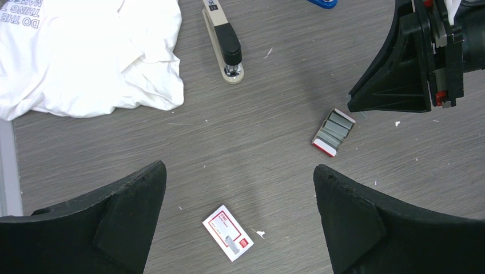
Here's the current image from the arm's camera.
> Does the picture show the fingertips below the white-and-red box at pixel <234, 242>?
no
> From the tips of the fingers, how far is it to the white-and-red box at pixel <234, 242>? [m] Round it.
0.23 meters
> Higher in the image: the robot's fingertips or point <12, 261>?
the robot's fingertips
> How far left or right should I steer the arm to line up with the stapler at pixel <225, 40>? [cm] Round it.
left: 2 centimeters
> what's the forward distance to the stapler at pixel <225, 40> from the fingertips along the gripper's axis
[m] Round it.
0.25 meters
